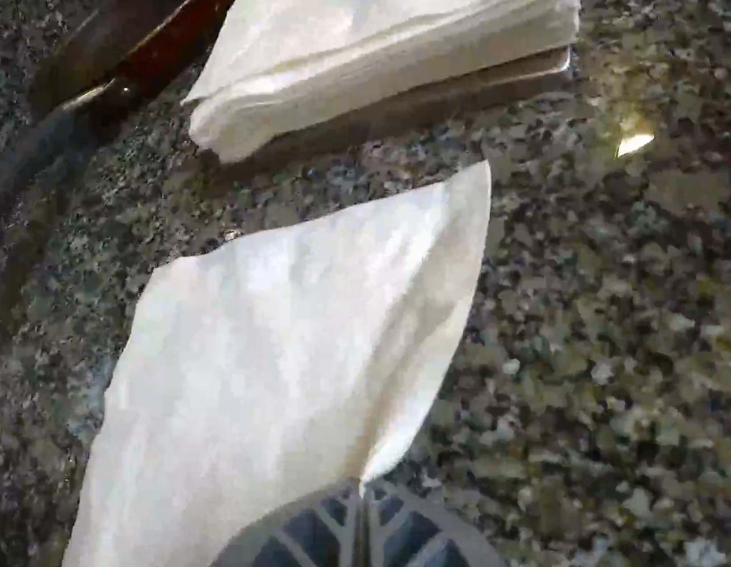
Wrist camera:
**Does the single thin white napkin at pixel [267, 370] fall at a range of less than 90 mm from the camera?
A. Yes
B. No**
B

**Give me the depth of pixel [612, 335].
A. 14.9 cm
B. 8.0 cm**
A

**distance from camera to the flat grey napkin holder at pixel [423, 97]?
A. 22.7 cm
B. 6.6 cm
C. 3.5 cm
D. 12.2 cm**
A

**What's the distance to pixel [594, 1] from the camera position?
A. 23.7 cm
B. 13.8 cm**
A

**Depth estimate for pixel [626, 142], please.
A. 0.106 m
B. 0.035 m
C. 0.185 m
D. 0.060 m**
C

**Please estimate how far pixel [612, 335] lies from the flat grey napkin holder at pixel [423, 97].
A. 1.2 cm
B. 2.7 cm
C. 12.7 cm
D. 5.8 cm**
C

